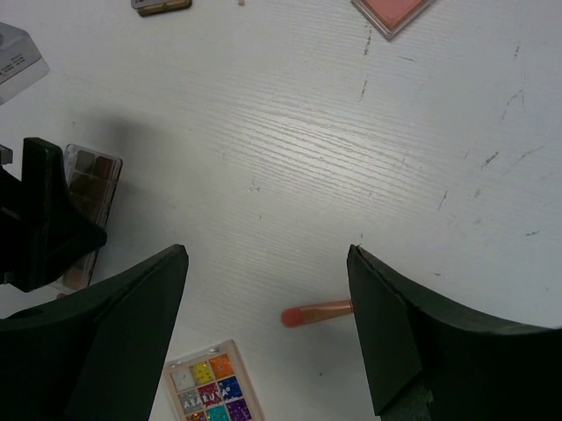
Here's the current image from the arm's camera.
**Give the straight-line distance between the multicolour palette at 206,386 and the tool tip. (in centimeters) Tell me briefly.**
approx 19.5 centimetres

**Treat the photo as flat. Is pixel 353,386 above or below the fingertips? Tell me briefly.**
In the photo, pixel 353,386 is below the fingertips.

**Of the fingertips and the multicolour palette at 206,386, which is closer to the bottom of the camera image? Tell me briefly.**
The multicolour palette at 206,386 is closer to the bottom edge than the fingertips.

